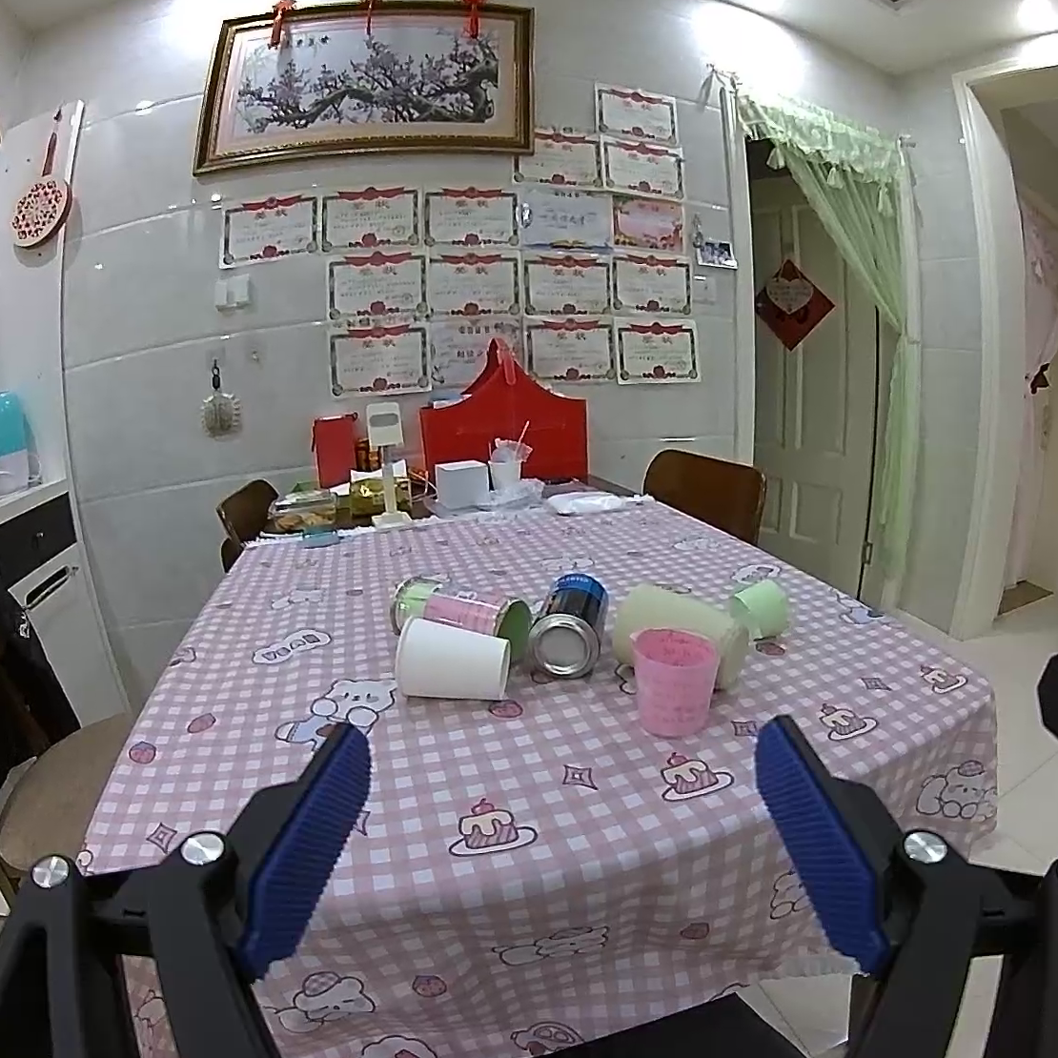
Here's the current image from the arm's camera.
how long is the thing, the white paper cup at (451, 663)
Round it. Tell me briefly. I'd put the white paper cup at (451, 663) at 4 in.
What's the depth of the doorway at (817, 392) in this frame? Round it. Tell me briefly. I'd estimate 94 in.
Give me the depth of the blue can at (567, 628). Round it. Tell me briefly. About 20 in from the camera.
